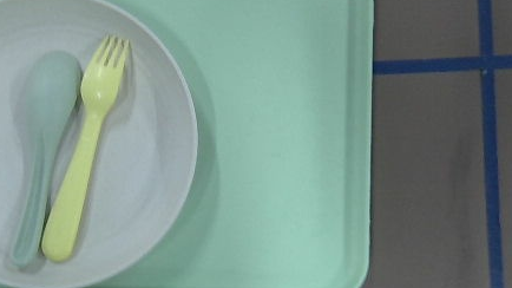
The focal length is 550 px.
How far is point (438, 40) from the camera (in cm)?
39.4
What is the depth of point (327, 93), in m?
0.392
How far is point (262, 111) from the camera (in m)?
0.392
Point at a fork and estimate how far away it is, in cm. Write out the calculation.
Position in the image: (100, 83)
Opposite edges: (52, 259), (113, 35)
Size in pixels = sqrt((113 - 52)^2 + (259 - 35)^2) = 232 px
Real size ≈ 16.2 cm
Distance = focal length * real size / size in pixels = 550 * 16.2 / 232 = 38.4 cm
